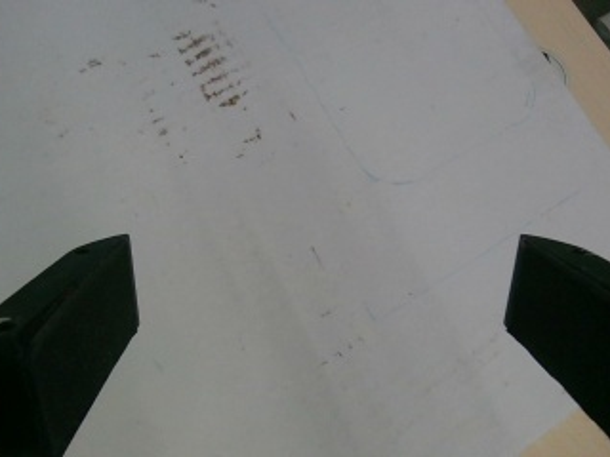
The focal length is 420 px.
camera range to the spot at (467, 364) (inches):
11
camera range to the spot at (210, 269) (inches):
11
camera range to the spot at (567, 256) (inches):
3
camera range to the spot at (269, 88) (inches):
12
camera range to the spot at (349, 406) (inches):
11
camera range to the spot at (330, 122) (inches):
12
